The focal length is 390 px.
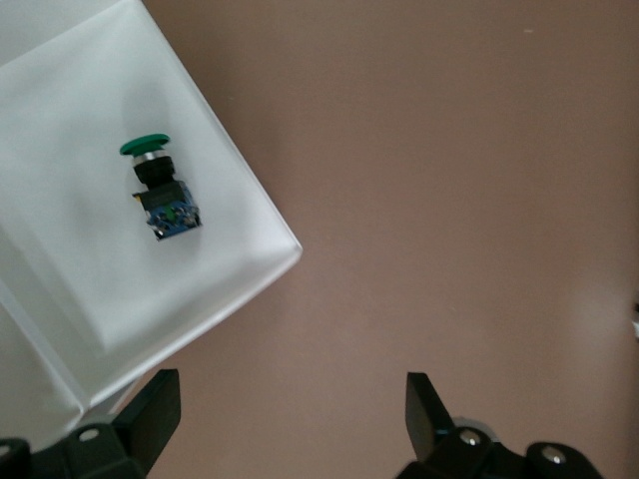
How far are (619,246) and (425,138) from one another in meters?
0.277

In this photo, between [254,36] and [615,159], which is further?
[615,159]

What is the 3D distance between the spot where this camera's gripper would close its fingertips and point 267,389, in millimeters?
285

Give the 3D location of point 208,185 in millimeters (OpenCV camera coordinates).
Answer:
(-98, -48, 334)

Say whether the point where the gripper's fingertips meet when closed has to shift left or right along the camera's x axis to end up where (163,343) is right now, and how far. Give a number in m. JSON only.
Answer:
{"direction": "left", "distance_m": 0.124}

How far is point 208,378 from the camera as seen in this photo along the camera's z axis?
416 mm

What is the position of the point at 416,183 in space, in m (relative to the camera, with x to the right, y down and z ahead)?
(0.106, -0.065, 0.430)

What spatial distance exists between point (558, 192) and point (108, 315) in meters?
0.492

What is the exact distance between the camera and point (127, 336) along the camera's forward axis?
33.0cm

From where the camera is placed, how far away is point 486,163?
0.438 m

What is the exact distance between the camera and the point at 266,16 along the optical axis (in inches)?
15.75

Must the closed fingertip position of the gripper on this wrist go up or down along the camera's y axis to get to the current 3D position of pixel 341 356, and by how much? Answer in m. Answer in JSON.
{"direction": "down", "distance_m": 0.070}

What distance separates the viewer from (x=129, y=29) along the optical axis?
318 millimetres

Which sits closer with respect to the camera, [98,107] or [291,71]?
[98,107]

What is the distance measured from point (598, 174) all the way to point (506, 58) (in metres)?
0.176

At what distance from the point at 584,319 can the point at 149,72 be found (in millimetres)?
541

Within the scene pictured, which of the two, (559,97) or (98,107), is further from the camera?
(559,97)

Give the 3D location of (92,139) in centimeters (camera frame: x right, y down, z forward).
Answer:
(-19.2, -8.5, 32.0)

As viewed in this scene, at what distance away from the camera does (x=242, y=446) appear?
425 mm

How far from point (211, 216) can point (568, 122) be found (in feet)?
1.370

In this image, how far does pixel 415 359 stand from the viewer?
1.451 ft

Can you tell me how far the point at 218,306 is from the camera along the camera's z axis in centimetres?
33.6

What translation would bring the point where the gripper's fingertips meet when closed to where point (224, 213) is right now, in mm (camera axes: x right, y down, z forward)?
(-75, -84, 173)

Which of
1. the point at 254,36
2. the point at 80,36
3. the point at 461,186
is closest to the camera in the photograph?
the point at 80,36

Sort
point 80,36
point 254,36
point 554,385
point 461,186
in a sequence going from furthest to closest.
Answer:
1. point 554,385
2. point 461,186
3. point 254,36
4. point 80,36

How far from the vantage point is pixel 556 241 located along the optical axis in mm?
454

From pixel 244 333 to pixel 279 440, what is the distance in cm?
12.9
